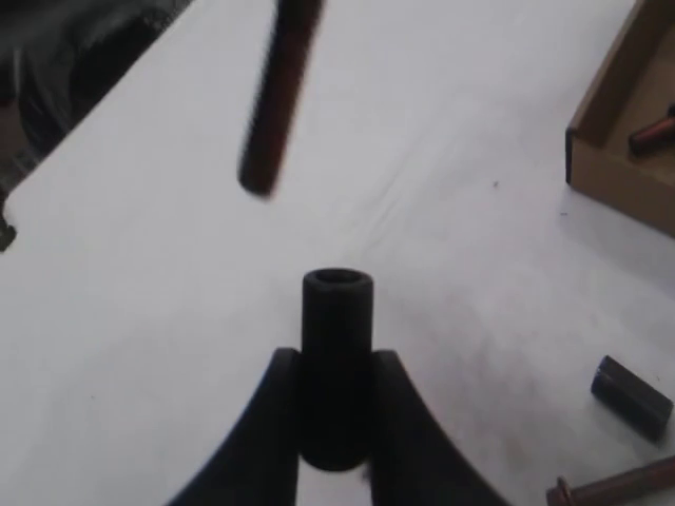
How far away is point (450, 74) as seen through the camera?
0.371 meters

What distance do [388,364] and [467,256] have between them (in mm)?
186

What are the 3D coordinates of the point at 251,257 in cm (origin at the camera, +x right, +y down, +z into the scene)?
(-5.6, 1.7, 34.3)

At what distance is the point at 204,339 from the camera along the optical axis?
1.057ft

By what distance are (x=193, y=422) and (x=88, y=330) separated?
11.7 centimetres

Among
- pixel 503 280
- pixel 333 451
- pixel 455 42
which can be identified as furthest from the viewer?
pixel 455 42

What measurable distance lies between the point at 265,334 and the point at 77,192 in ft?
0.803

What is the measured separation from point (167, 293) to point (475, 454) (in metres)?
0.217

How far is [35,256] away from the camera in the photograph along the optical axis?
42.2 centimetres

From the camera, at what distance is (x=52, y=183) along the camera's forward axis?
1.539 ft

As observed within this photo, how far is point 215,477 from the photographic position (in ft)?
0.261

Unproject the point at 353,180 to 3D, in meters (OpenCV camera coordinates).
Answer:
(0.010, -0.033, 0.347)

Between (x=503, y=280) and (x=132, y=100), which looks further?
(x=132, y=100)

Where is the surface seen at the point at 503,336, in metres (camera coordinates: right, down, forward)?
(0.080, 0.051, 0.259)

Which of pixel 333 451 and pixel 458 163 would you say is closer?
pixel 333 451

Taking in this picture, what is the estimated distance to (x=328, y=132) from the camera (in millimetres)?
382

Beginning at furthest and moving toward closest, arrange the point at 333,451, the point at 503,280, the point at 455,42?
the point at 455,42
the point at 503,280
the point at 333,451

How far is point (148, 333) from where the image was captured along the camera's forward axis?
13.38 inches

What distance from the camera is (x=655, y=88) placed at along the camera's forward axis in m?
0.305

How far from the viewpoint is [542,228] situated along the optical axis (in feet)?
0.932

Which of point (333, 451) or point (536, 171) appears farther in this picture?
point (536, 171)

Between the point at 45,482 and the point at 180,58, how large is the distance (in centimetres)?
37.0

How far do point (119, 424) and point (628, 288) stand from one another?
0.283 m
